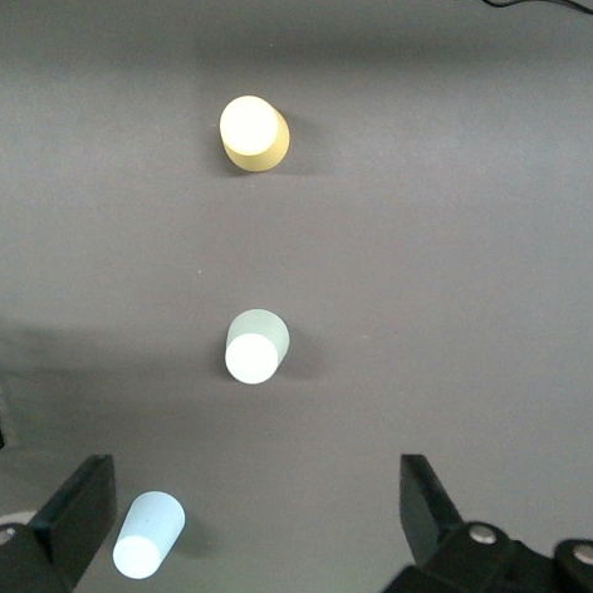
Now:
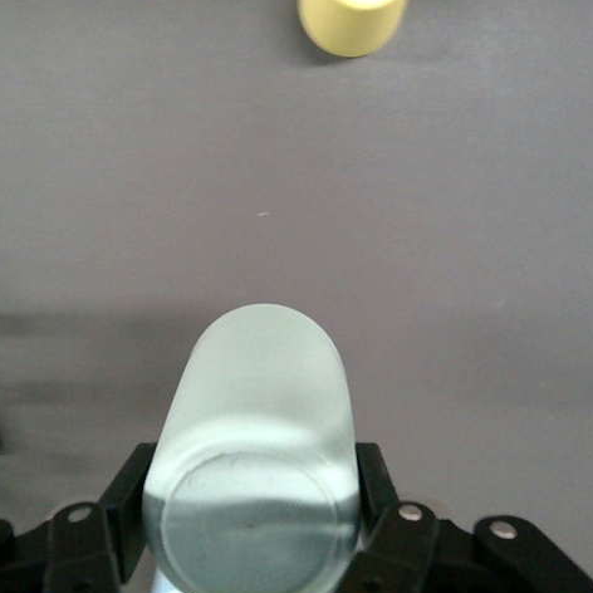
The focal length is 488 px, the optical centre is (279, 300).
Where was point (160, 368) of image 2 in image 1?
[128, 384]
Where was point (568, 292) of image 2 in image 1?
[416, 329]
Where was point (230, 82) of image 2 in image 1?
[177, 187]
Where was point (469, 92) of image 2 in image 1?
[336, 194]
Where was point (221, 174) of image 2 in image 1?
[171, 247]
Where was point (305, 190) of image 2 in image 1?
[229, 258]
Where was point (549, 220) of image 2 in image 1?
[398, 279]
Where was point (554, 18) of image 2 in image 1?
[388, 148]
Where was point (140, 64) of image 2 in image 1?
[117, 176]
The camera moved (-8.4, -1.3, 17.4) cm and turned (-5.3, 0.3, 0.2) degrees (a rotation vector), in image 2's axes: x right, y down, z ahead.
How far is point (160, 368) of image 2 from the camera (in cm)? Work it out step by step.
In image 1: (128, 384)
Lens distortion: small
Corrected for the turn = (128, 384) rotated by (5.3, -0.3, -0.2) degrees = (127, 339)
Disparity in x = 127 - 160 = -33 px
Pixels from centre = 127 - 279 = -152 px
Depth = (focal length * move right - pixels from centre * move ahead) / disparity = (488 * (-8.4) - (-152) * 17.4) / (-33) = (-4099.2 - (-2644.8)) / (-33) = -1454.4 / (-33) = 44.1 cm
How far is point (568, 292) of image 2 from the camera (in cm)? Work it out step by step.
In image 1: (416, 329)
Lens distortion: small
Corrected for the turn = (416, 329) rotated by (5.3, -0.3, -0.2) degrees = (413, 283)
Disparity in x = 413 - 568 = -155 px
Pixels from centre = 413 - 279 = 134 px
Depth = (focal length * move right - pixels from centre * move ahead) / disparity = (488 * (-8.4) - 134 * 17.4) / (-155) = (-4099.2 - 2331.6) / (-155) = -6430.8 / (-155) = 41.5 cm
